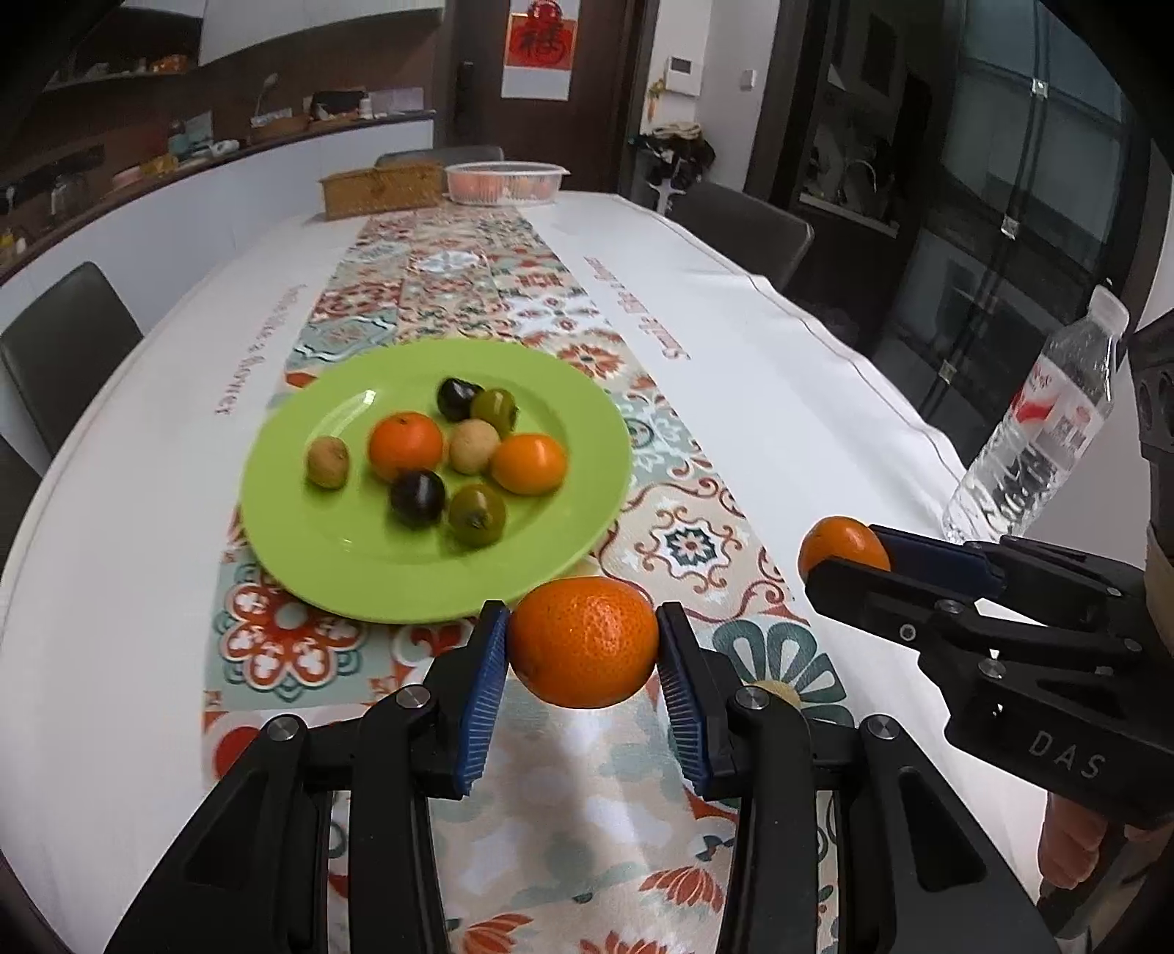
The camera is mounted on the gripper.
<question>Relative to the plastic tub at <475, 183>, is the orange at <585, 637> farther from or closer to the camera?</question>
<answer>Closer.</answer>
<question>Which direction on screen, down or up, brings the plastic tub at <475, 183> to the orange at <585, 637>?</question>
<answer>Down.</answer>
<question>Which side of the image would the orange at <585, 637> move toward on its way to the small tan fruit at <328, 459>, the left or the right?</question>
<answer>Left.</answer>
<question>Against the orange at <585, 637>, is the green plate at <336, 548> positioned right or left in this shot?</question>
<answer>Left.</answer>
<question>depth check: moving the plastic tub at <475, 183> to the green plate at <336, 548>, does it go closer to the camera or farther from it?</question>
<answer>Closer.</answer>
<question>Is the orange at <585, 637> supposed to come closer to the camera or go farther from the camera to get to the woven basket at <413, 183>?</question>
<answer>Farther.</answer>
